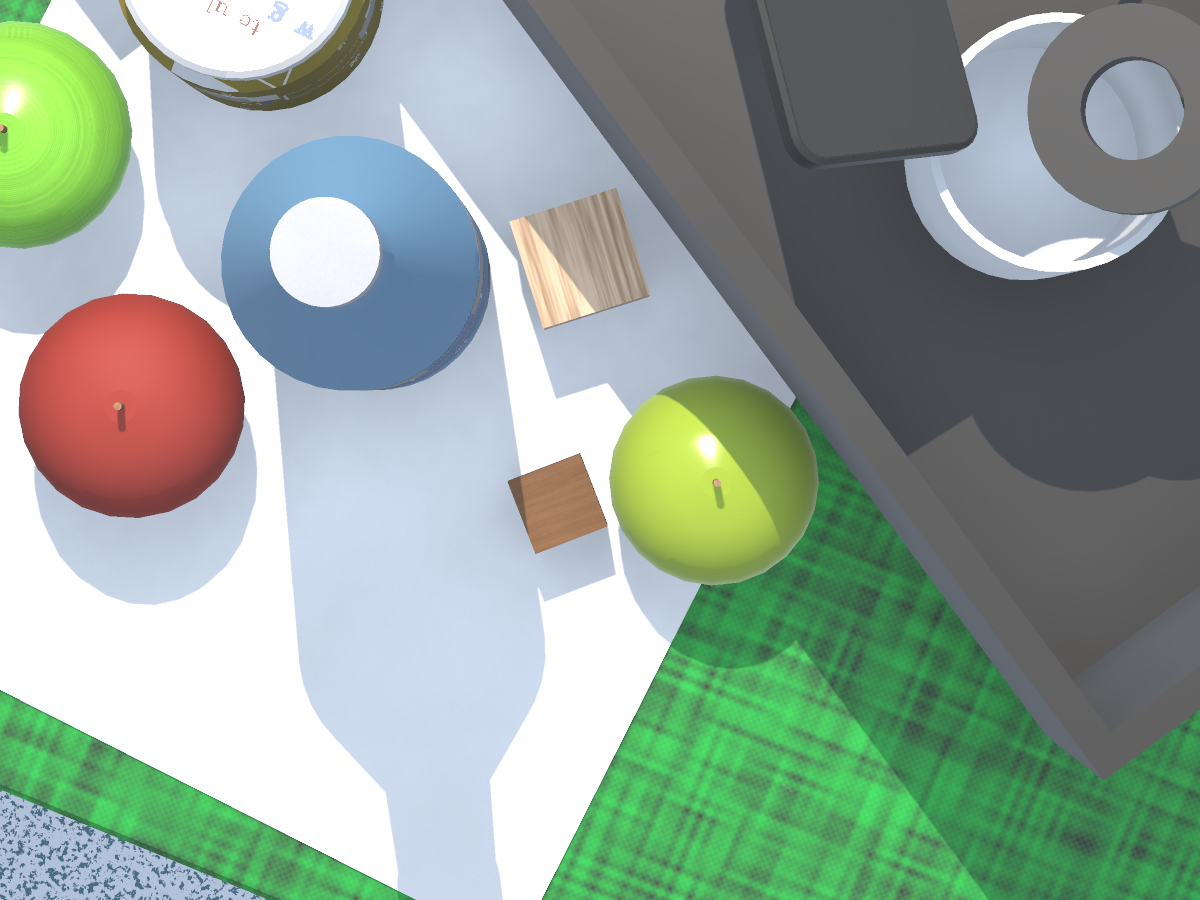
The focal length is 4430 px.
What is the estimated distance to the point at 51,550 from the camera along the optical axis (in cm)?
150.7

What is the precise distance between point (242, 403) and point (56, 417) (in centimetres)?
6.4

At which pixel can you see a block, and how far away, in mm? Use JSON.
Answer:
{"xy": [580, 258], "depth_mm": 1469}

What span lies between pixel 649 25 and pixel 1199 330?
0.700ft

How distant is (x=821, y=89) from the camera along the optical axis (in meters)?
1.355

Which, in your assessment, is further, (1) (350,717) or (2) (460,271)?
(1) (350,717)

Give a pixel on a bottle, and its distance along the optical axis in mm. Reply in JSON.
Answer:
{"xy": [354, 266], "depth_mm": 1205}

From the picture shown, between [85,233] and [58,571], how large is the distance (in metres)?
0.115

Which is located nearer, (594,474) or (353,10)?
(353,10)

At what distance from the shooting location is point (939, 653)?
4.951ft

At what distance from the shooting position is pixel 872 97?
1365 mm

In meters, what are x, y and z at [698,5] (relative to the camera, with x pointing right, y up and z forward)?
(0.033, 0.151, 1.502)

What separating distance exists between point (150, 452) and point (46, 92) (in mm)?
122

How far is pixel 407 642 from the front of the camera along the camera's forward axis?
1508 millimetres

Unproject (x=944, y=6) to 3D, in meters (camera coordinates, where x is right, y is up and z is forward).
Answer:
(0.108, 0.139, 1.388)

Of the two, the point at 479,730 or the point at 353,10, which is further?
the point at 479,730

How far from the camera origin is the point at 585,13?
150.2cm

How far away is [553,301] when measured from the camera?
4.819 ft

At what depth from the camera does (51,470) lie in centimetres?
145.5
